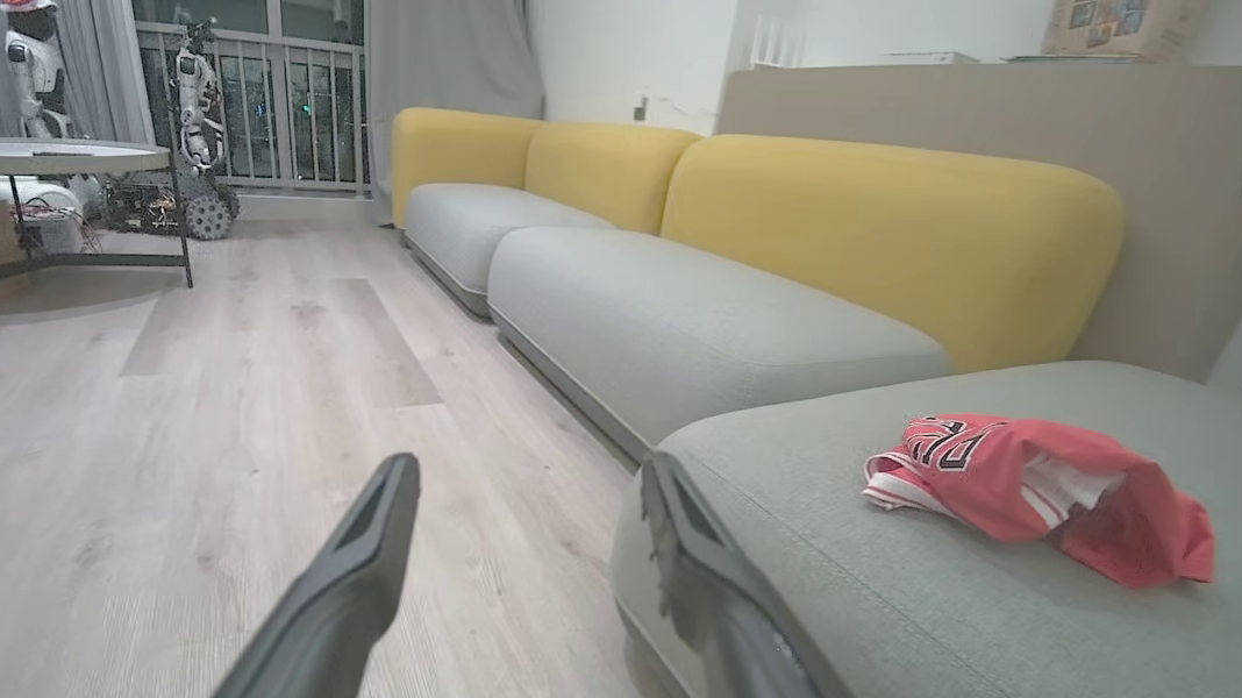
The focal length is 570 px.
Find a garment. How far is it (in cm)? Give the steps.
Position in the image: (1032, 478)
Edge pixels: (1033, 539), (1069, 426)
Span in the image = √((1069 - 1033)² + (539 - 426)²) = 119 px
Actual span ≈ 8.6 cm
Depth = focal length × actual span / span in the image = 570 × 8.6 / 119 = 41.2 cm
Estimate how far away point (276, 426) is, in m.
1.22
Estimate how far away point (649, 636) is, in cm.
64.4
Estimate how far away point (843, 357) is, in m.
0.94
